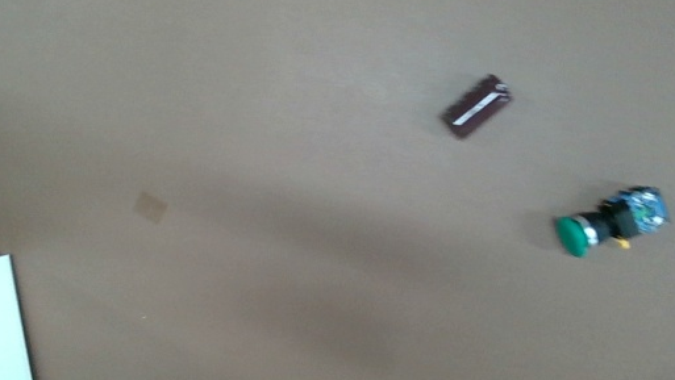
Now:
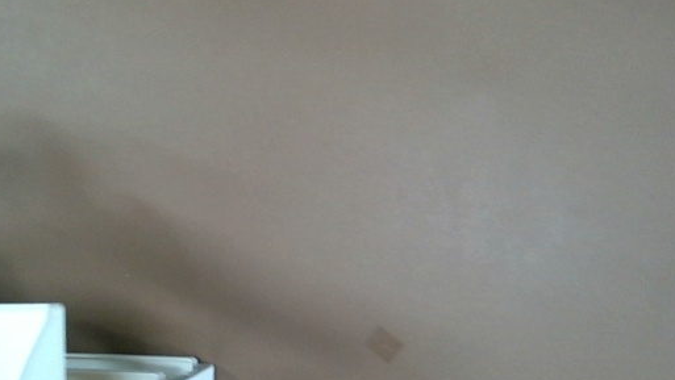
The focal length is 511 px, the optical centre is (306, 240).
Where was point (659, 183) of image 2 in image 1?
[373, 7]
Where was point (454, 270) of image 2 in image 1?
[199, 126]
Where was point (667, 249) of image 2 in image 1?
[387, 73]
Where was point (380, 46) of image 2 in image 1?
out of view
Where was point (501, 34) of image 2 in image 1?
out of view
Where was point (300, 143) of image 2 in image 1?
[36, 21]
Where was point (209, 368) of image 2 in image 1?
[3, 258]
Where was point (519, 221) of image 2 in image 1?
[250, 67]
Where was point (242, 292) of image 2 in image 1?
[17, 180]
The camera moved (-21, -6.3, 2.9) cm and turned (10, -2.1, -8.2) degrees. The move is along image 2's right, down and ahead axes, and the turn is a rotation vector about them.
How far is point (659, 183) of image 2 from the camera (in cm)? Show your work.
Same point in image 1: (373, 7)
Lens distortion: small
Corrected for the turn = (373, 7) rotated by (-10, 2.1, 8.2) degrees = (412, 119)
Parallax in x = 412 - 659 = -247 px
Pixels from centre = 412 - 306 = 106 px
Depth = (focal length * move right - pixels from centre * move ahead) / parallax = (511 * (-21) - 106 * 2.9) / (-247) = (-10731 - 307.4) / (-247) = -11038.4 / (-247) = 44.7 cm
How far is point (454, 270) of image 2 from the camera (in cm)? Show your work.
Same point in image 1: (199, 126)
Lens distortion: small
Corrected for the turn = (199, 126) rotated by (-10, 2.1, 8.2) degrees = (231, 205)
Parallax in x = 231 - 454 = -223 px
Pixels from centre = 231 - 306 = -75 px
Depth = (focal length * move right - pixels from centre * move ahead) / parallax = (511 * (-21) - (-75) * 2.9) / (-223) = (-10731 - (-217.5)) / (-223) = -10513.5 / (-223) = 47.1 cm
